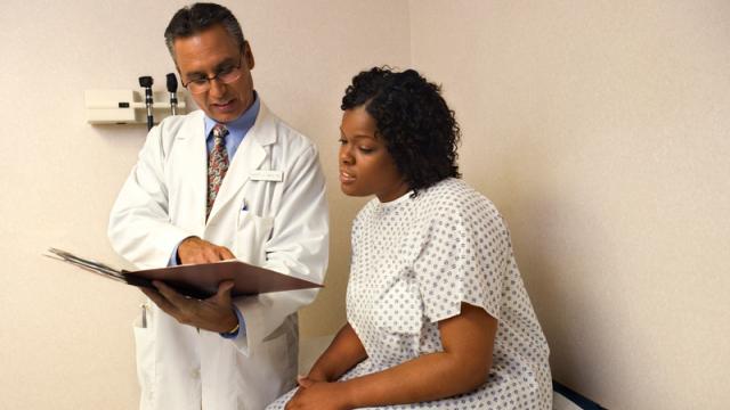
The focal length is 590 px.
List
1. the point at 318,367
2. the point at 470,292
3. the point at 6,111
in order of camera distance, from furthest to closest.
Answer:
the point at 6,111, the point at 318,367, the point at 470,292

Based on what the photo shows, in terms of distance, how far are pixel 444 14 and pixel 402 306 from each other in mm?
1237

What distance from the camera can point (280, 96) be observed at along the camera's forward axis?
2137 millimetres

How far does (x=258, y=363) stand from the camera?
4.81ft

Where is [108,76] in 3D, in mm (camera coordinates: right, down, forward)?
(-838, -420, 1942)

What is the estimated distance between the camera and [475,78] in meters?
1.83

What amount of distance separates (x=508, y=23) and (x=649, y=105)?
59cm

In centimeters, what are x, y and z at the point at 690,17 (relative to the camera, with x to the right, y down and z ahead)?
(57, -33, 104)

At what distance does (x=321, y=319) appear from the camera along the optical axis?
2.25 metres

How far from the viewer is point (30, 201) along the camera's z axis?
6.28 feet

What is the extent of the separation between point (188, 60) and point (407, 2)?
1.11 meters

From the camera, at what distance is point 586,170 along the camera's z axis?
1.34 m

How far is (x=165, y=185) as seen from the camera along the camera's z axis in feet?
5.17

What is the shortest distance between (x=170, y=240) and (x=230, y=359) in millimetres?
332

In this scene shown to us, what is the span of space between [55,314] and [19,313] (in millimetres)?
103

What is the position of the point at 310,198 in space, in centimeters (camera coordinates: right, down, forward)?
(-14, -2, 156)

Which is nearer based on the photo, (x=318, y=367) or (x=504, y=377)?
(x=504, y=377)

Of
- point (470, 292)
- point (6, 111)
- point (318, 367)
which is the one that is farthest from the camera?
point (6, 111)

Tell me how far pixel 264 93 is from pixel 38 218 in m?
0.85

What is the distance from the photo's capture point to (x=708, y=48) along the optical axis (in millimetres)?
1011

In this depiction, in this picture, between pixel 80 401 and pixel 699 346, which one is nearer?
pixel 699 346

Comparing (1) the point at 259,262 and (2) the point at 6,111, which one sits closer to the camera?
(1) the point at 259,262

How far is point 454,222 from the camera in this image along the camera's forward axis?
1.10 m
